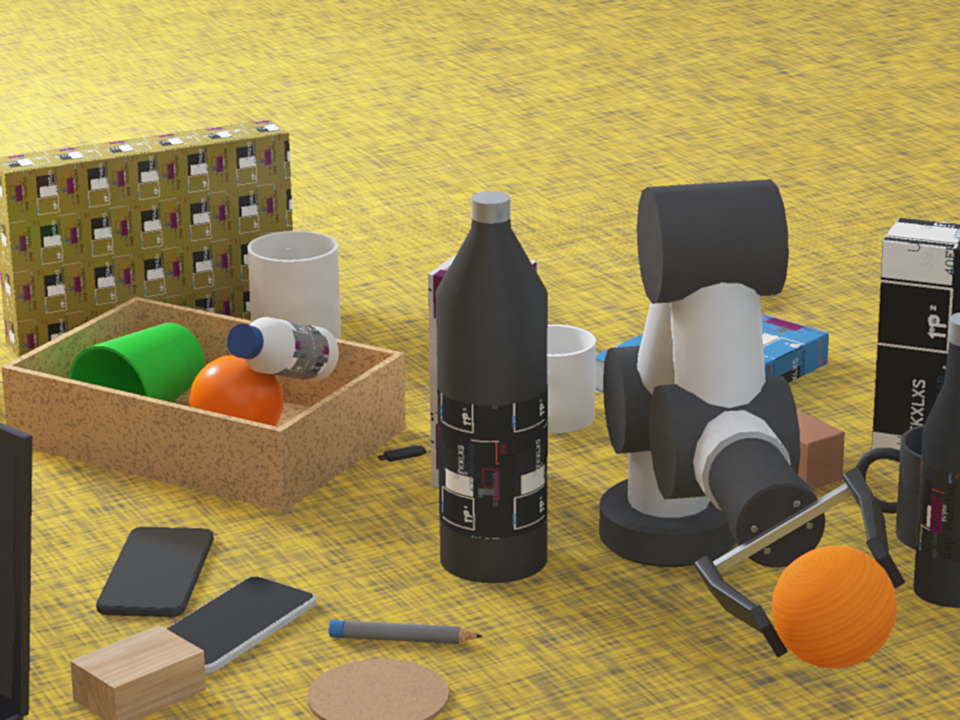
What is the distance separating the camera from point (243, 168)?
253.1 centimetres

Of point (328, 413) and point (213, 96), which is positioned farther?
point (213, 96)

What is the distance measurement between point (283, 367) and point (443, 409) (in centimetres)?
26.7

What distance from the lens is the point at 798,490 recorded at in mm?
1764

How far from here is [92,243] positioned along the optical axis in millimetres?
2490

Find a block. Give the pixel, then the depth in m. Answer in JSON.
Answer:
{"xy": [138, 675], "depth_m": 1.851}

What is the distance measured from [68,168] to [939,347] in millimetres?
843

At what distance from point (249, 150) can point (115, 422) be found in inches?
15.67

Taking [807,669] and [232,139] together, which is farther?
[232,139]

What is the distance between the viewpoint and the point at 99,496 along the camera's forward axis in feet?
7.253

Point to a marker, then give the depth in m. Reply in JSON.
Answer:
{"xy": [400, 632], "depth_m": 1.957}

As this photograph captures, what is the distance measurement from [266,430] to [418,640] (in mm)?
286

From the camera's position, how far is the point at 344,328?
8.440ft

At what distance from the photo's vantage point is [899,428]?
2269 millimetres

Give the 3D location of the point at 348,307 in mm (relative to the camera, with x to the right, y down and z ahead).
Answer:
(-135, -54, 2627)

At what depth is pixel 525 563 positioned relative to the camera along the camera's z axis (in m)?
2.055

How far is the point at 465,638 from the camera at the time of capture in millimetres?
1954

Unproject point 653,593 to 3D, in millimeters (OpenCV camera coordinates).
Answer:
(138, 186, 2034)

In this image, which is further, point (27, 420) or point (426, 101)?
point (426, 101)
